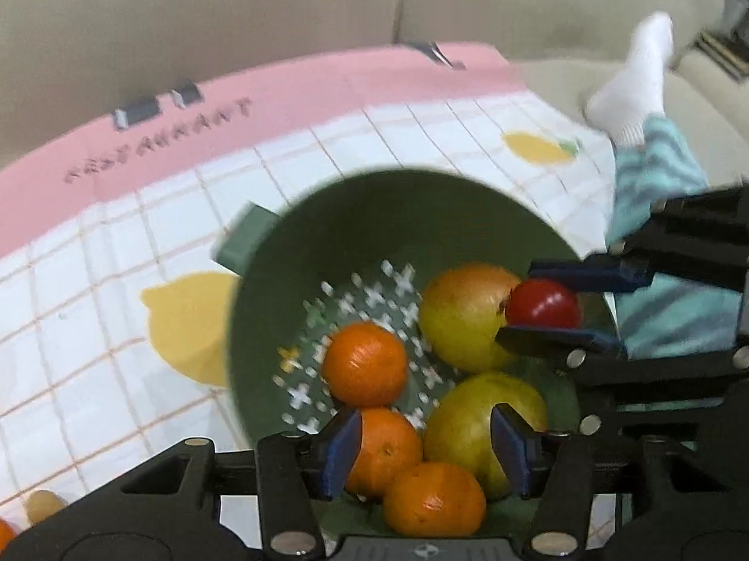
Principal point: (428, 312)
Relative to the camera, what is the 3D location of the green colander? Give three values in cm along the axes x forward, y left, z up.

[25.2, 4.0, 3.4]

